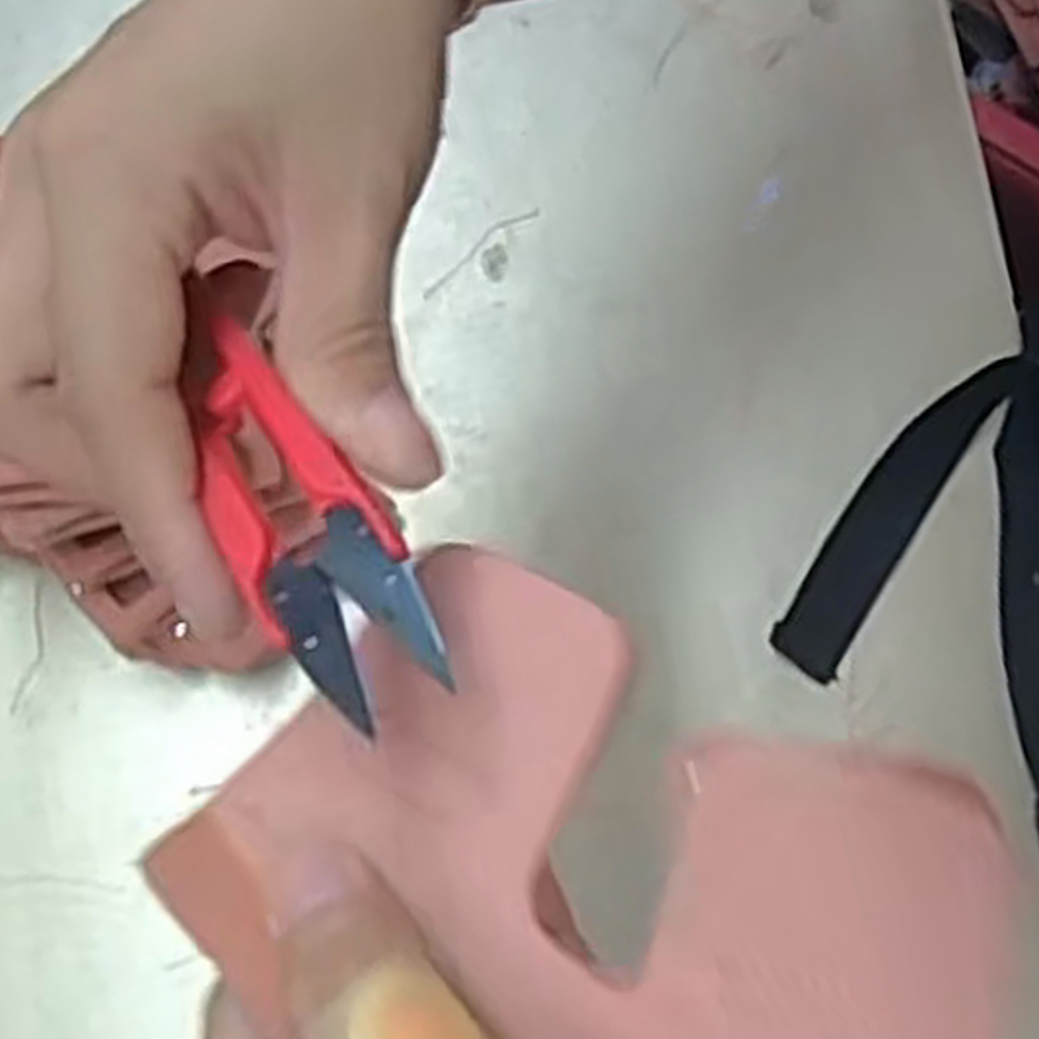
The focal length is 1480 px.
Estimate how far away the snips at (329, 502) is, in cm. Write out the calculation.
Endpoints: (187, 315), (452, 689)
Actual size ≈ 7.2 cm
Apparent size = √((452 - 187)² + (689 - 315)²) = 458 px
Distance = focal length · actual size / apparent size = 1480 · 7.2 / 458 = 23.3 cm
